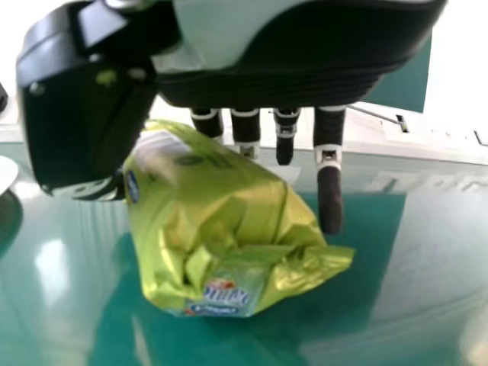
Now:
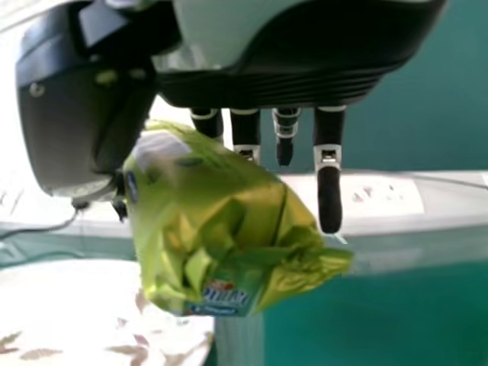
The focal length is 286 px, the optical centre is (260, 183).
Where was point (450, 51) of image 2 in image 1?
out of view
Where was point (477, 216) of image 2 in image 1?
[365, 145]
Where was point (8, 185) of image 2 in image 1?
out of view
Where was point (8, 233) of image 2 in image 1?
out of view
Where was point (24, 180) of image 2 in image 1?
out of view
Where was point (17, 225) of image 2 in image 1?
out of view
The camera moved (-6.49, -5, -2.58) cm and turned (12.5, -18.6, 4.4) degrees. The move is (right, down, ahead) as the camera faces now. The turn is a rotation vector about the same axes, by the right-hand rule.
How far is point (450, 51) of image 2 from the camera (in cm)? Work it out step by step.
Match in image 1: out of view, so can't triangulate
Depth by eye ≈ 50.0 cm
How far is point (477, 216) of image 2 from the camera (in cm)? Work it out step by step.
Match in image 1: (365, 145)
Lens distortion: too large to triangulate
Depth by eye ≈ 43.8 cm
